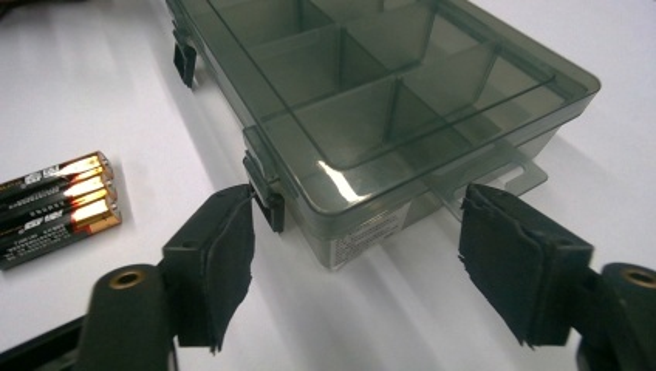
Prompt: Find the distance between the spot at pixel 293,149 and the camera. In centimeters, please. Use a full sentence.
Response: The spot at pixel 293,149 is at a depth of 11.7 centimeters.

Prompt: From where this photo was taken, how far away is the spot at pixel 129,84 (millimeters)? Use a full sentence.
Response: The spot at pixel 129,84 has a depth from the camera of 213 millimeters.

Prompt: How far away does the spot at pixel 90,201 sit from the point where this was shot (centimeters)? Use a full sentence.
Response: The z-distance from the camera to the spot at pixel 90,201 is 14.4 centimeters.

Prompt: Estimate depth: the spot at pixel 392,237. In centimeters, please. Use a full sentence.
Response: Relative to the camera, the spot at pixel 392,237 sits at a depth of 14.9 centimeters.

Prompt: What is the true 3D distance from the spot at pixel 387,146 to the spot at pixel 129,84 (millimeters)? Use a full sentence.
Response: The real-world distance between the spot at pixel 387,146 and the spot at pixel 129,84 is approximately 184 millimeters.

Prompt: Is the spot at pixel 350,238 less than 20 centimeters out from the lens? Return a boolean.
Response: true

